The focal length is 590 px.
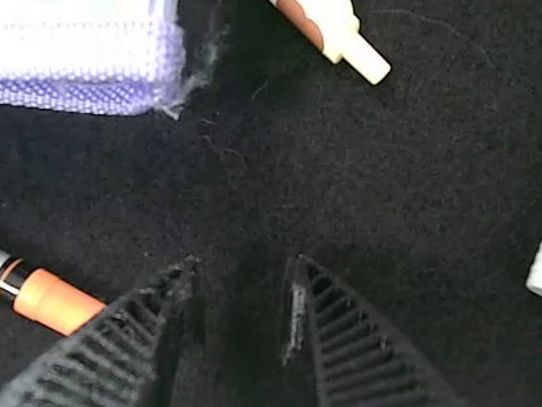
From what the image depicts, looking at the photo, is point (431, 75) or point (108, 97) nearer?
point (108, 97)

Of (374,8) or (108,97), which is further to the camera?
(374,8)

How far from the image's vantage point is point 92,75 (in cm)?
10.4

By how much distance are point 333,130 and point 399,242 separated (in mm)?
31

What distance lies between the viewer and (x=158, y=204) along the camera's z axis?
0.470 ft

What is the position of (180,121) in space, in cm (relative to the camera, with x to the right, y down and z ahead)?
(-2.2, -2.0, 14.4)

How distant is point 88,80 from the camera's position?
0.106m

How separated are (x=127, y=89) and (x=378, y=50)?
2.63 inches

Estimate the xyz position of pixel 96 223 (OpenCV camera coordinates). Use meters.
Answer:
(-0.043, 0.005, 0.143)

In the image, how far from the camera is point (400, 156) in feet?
0.476

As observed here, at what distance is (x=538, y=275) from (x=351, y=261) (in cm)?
4.1

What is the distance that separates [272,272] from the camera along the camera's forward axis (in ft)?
0.470

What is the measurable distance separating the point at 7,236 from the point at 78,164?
24 mm

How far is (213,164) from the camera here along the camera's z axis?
144 millimetres

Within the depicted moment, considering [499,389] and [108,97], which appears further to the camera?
[499,389]

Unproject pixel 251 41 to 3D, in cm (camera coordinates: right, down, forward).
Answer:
(-0.5, -4.0, 14.5)

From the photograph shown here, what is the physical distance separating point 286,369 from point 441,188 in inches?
2.24

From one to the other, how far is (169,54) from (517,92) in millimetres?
88

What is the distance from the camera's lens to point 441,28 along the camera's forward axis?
0.480 feet

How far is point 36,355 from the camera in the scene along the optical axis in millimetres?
141

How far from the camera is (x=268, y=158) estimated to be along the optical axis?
144 mm
